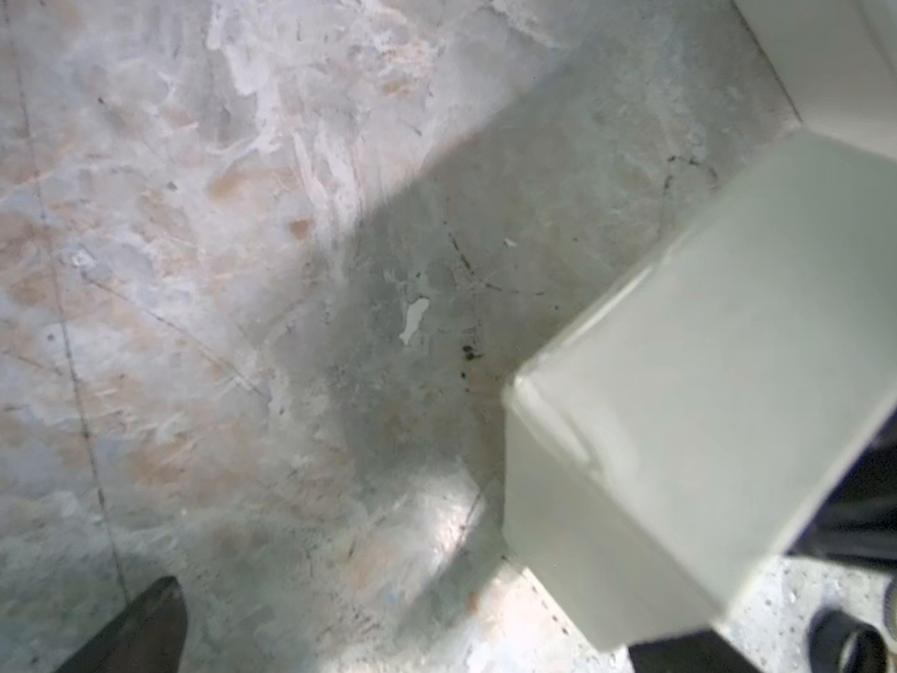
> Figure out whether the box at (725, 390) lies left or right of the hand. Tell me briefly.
From the hand's current position, the box at (725, 390) is to the right.
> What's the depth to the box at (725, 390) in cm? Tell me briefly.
The estimated depth of the box at (725, 390) from the camera is 6.4 centimeters.
